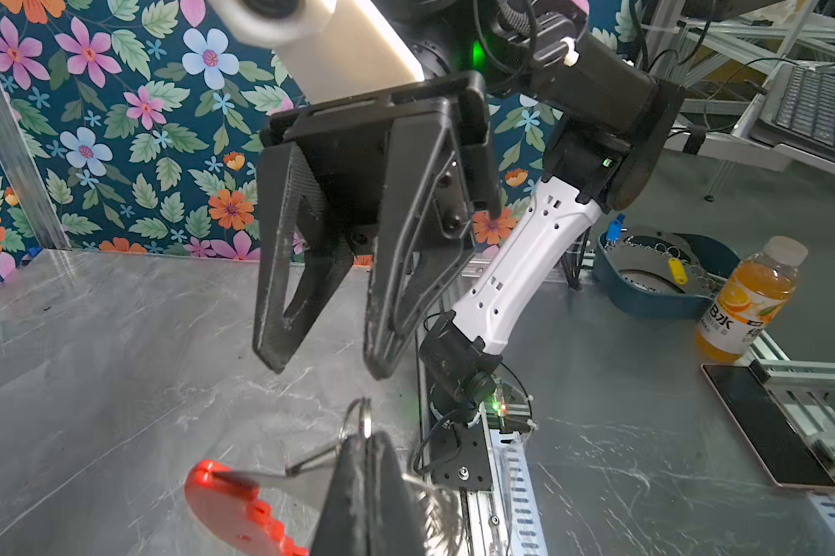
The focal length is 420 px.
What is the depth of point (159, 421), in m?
0.55
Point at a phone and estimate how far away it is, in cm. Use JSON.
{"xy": [788, 460], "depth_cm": 53.8}
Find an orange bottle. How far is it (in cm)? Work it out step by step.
Pixel: (755, 294)
Edges: (705, 353), (797, 241)
Apparent span = sqrt((797 - 705)^2 + (353 - 241)^2) = 145 px
Real span ≈ 19.8 cm
Depth = focal length * real span / apparent span = 420 * 19.8 / 145 = 57.4 cm
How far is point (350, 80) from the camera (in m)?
0.17
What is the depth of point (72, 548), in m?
0.44
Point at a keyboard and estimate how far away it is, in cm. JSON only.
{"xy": [826, 116], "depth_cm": 48.1}
